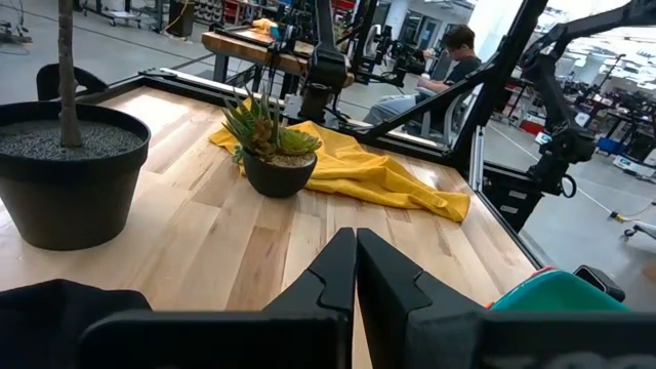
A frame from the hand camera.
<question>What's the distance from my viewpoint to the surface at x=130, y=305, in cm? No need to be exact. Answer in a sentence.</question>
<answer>From the lens, the surface at x=130, y=305 is about 24 centimeters away.</answer>
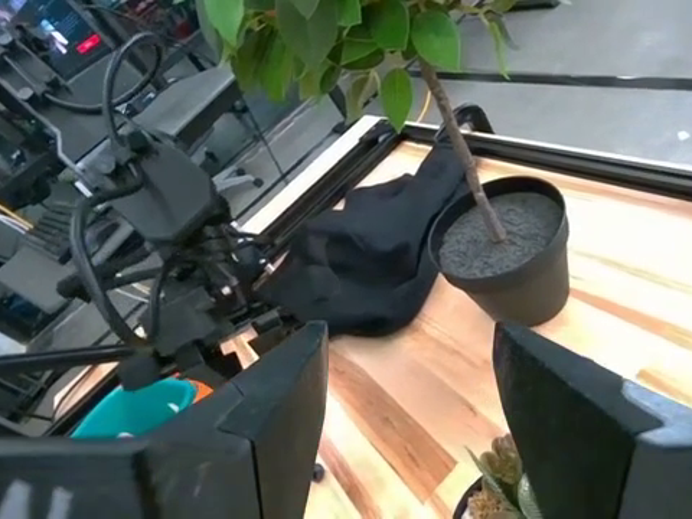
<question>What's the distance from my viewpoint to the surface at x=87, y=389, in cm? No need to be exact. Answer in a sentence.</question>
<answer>From the lens, the surface at x=87, y=389 is about 77 centimeters away.</answer>
